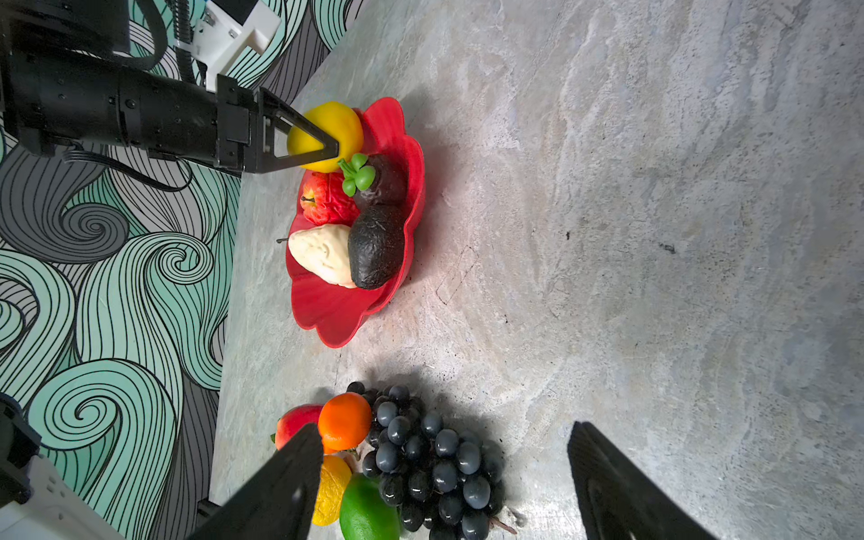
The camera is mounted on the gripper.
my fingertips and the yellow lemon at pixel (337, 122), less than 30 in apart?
Yes.
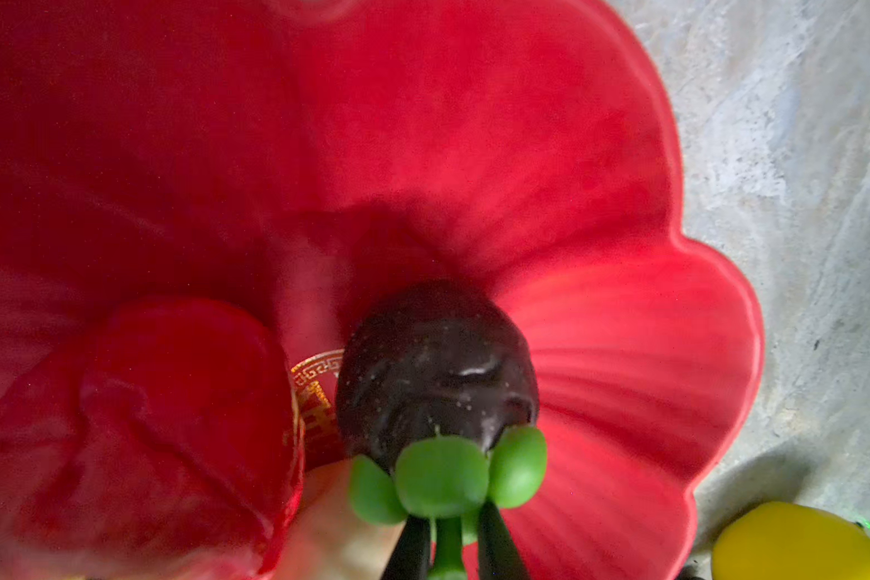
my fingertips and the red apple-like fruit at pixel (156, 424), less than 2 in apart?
No.
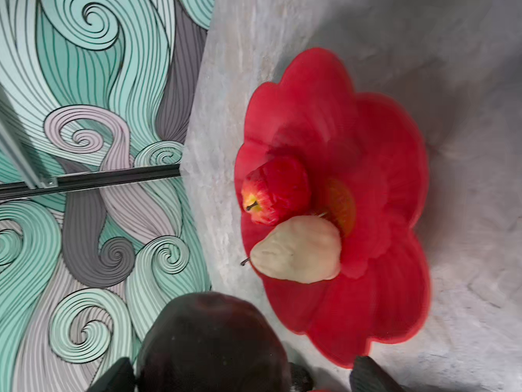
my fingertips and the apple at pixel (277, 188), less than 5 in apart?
No.
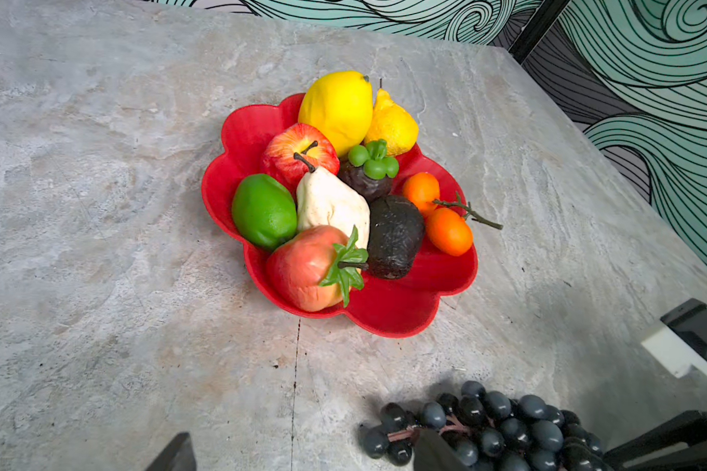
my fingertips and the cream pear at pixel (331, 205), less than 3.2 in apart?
No.
